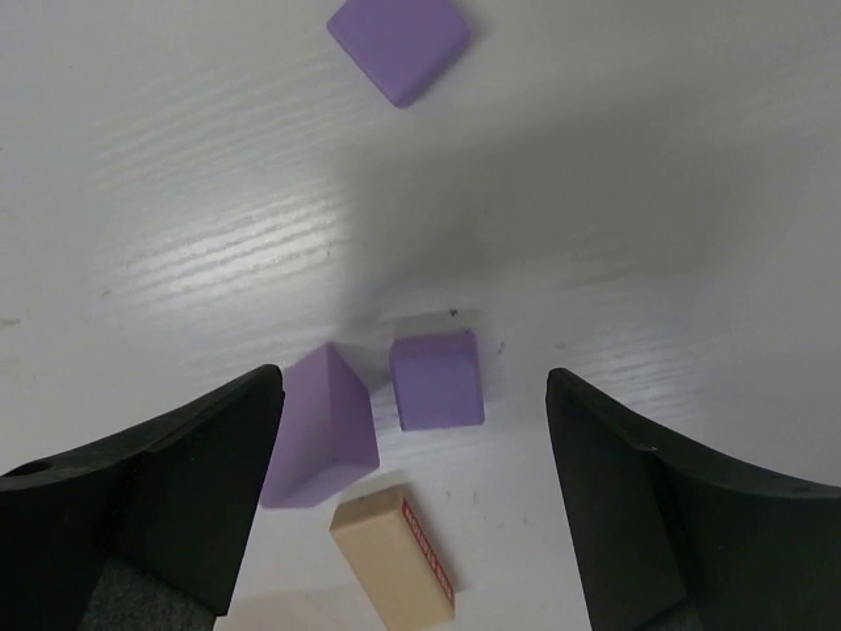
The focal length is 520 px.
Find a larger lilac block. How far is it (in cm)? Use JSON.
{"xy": [319, 427], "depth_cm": 15.9}
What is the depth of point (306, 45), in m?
0.156
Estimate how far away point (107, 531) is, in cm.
7.1
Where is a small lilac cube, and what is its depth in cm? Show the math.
Position in the image: (438, 381)
Edges: (431, 334), (442, 427)
Span in the image = sqrt((442 - 431)^2 + (427 - 334)^2) = 94 px
Actual span: about 3.2 cm
Distance = focal length * actual span / span in the image = 520 * 3.2 / 94 = 17.7 cm
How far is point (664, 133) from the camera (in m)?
0.159
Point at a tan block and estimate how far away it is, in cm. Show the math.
Position in the image: (394, 560)
Edges: (359, 579), (430, 545)
Span in the image = sqrt((430 - 359)^2 + (579 - 545)^2) = 79 px
Actual span: about 3.1 cm
Distance = focal length * actual span / span in the image = 520 * 3.1 / 79 = 20.4 cm
